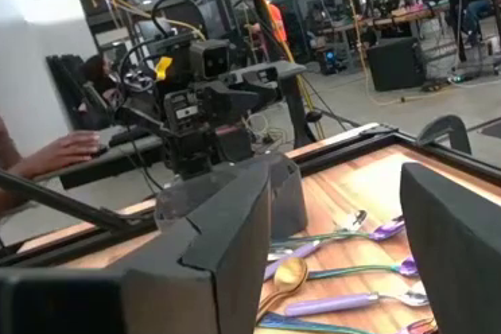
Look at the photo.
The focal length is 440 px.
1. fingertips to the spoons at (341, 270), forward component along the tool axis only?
About 28.7 centimetres.
